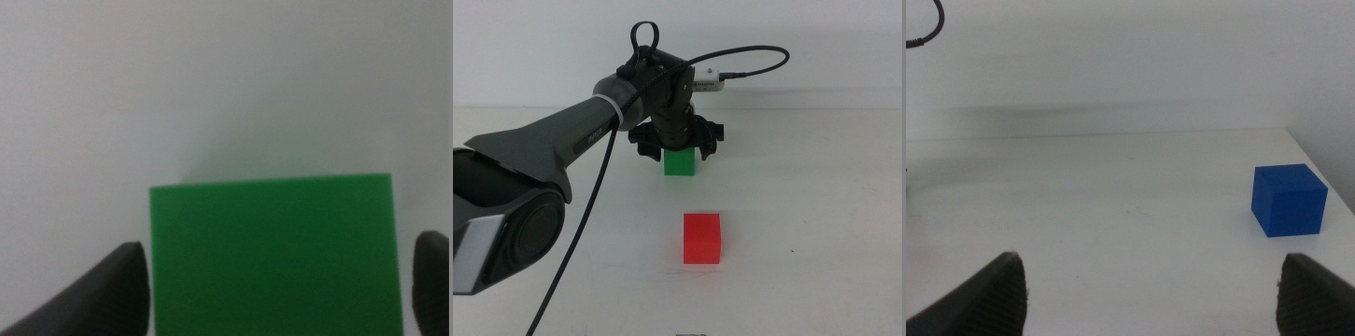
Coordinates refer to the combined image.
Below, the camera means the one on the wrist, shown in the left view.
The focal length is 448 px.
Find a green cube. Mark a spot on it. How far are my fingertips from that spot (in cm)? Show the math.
Where the fingertips would meet: pixel (290, 267), depth ≈ 11.9 cm
Green cube: pixel (272, 252), depth ≈ 10.4 cm
Ahead = object depth − fingertip depth = 10.4 − 11.9 = -1.5 cm
Right of the fingertips ≈ -0.5 cm
Down from the fingertips ≈ -0.7 cm
Straight-line distance = √(ahead² + right² + down²) = √((-1.5)² + (-0.5)² + (-0.7)²) = 1.7 cm
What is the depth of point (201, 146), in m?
0.154
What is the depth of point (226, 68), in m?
0.157
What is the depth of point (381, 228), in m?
0.123
